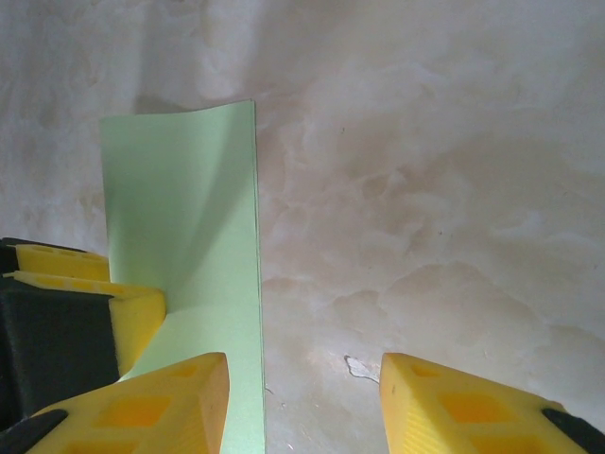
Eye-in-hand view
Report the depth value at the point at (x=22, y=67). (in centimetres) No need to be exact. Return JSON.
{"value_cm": 28}
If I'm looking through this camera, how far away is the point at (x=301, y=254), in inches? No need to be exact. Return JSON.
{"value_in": 6}
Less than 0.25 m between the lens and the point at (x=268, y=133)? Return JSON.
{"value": true}
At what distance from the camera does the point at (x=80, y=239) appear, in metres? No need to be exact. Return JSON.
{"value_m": 0.25}
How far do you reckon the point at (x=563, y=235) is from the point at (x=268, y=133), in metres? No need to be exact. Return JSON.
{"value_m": 0.11}
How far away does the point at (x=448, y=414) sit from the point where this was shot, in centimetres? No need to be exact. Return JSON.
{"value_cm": 6}
